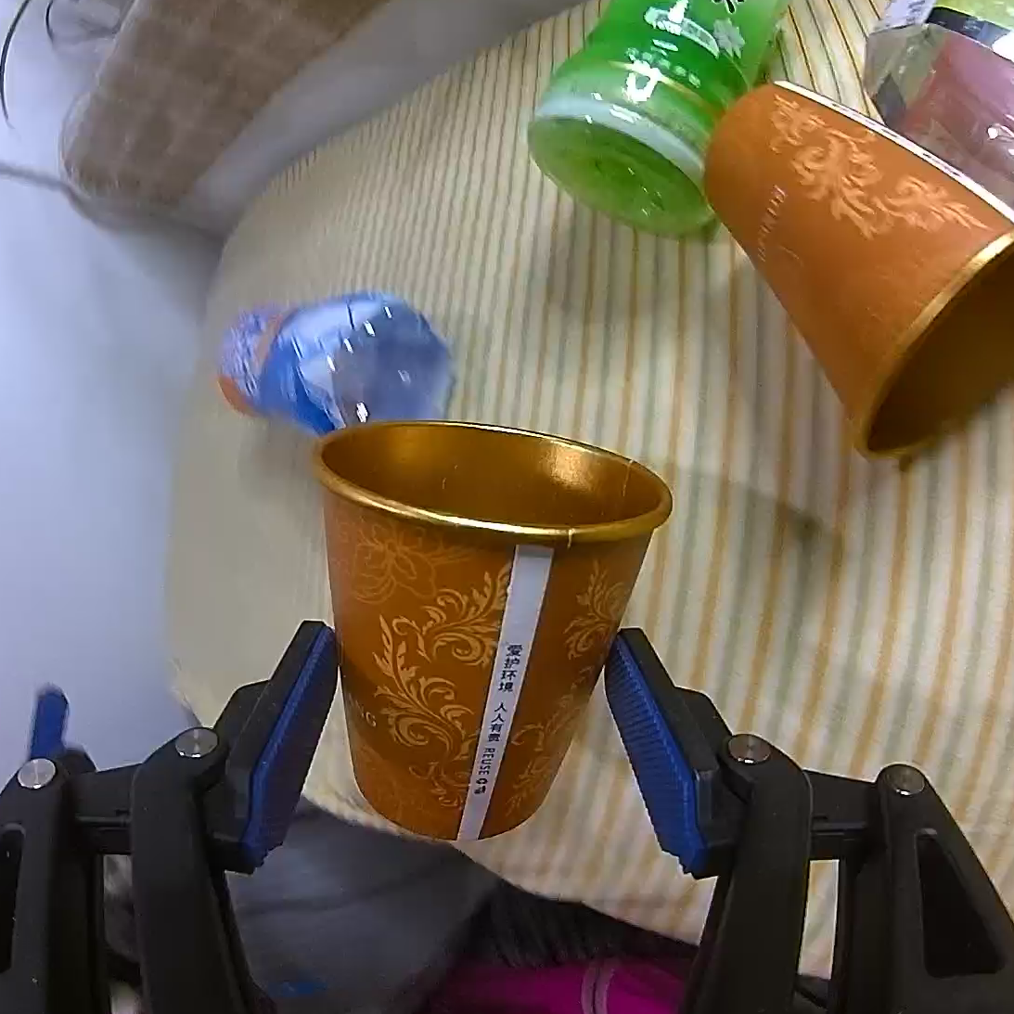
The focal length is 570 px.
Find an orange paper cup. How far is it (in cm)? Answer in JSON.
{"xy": [481, 629], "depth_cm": 9.1}
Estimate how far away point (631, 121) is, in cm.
12.7
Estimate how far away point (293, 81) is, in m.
0.313
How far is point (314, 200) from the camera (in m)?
0.367
